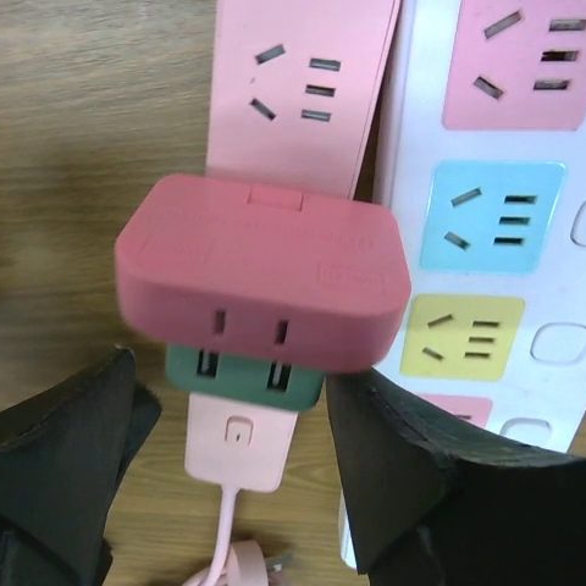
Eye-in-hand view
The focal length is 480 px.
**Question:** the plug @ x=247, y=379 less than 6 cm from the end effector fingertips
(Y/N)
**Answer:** Y.

